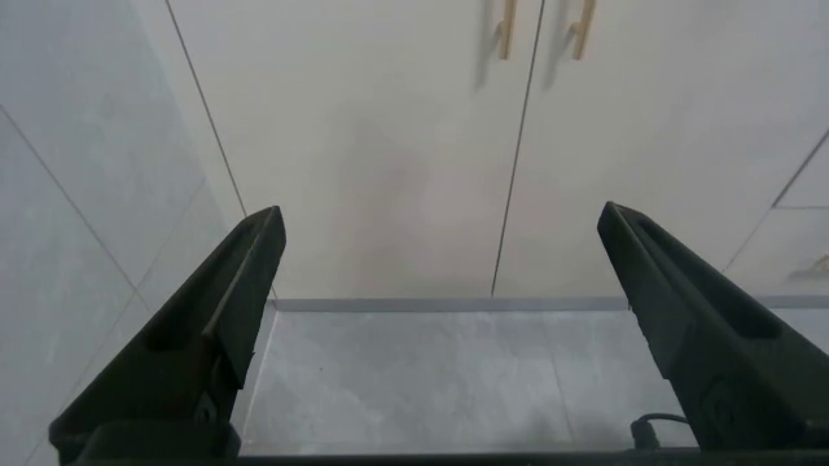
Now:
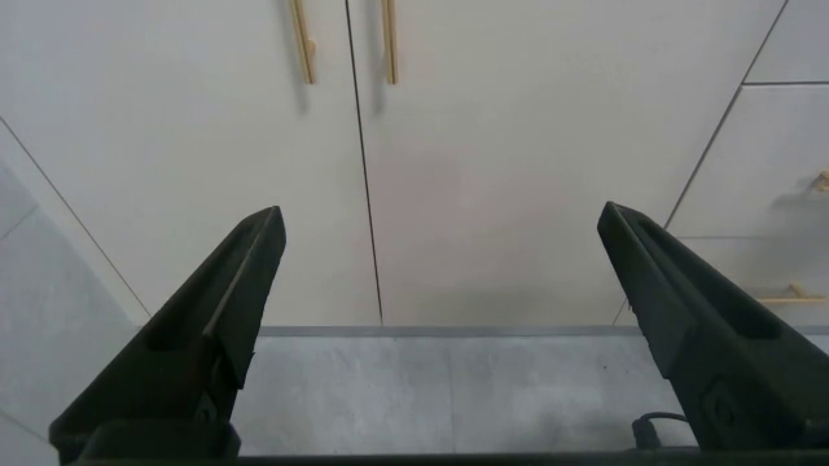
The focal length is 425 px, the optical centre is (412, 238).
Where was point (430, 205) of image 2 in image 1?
[568, 182]
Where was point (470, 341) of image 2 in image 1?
[558, 316]
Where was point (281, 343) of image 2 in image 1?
[385, 321]
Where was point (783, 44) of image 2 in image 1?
out of view
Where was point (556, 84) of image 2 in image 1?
[703, 73]
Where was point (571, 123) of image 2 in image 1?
[707, 107]
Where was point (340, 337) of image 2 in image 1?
[438, 315]
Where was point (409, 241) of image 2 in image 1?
[540, 216]
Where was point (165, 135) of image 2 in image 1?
[352, 116]
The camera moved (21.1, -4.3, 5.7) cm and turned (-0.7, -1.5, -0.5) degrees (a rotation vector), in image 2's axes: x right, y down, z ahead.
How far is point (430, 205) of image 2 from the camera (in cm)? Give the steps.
Match in image 1: (568, 182)
Lens distortion: small
Without the rotation = (568, 182) rotated by (0.7, 1.5, 0.5) degrees = (582, 178)
Disparity in x = 582 − 430 = 152 px
Pixels from centre = 582 − 412 = 170 px
Depth = (focal length × move right − pixels from centre × move ahead) / disparity = (425 × 21.1 − 170 × 5.7) / 152 = (8967.5 − 969) / 152 = 7998.5 / 152 = 52.6 cm
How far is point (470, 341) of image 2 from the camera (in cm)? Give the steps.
Match in image 1: (558, 316)
Lens distortion: small
Without the rotation = (558, 316) rotated by (0.7, 1.5, 0.5) degrees = (570, 313)
Disparity in x = 570 − 470 = 100 px
Pixels from centre = 570 − 412 = 158 px
Depth = (focal length × move right − pixels from centre × move ahead) / disparity = (425 × 21.1 − 158 × 5.7) / 100 = (8967.5 − 900.6) / 100 = 8066.9 / 100 = 80.7 cm
